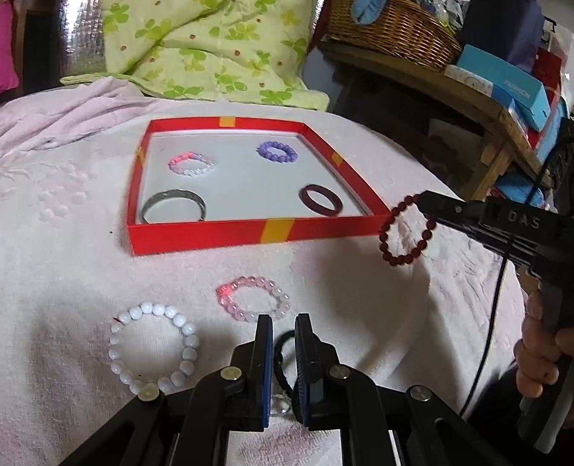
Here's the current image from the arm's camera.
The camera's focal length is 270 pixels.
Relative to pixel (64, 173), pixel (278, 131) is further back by 194 millimeters.
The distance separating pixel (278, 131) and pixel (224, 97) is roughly 285 millimeters.
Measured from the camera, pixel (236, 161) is 335 millimeters away.
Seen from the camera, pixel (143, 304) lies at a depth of 160 millimeters.
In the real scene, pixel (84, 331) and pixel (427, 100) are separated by 1174 millimeters, point to point.
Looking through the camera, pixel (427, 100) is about 855 millimeters away.
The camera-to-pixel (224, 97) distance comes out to 615 millimeters.
